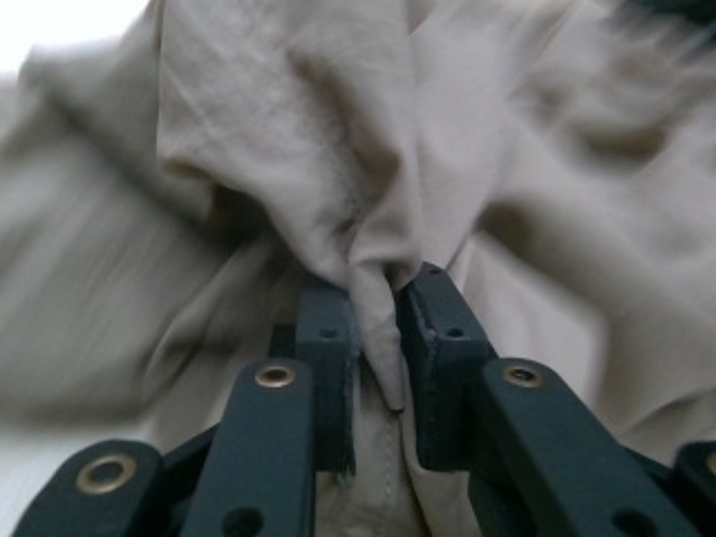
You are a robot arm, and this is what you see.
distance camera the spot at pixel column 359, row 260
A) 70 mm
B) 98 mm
B)
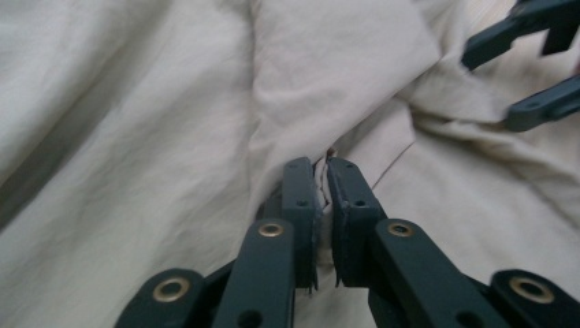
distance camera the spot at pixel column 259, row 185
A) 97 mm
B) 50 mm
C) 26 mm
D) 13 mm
A)
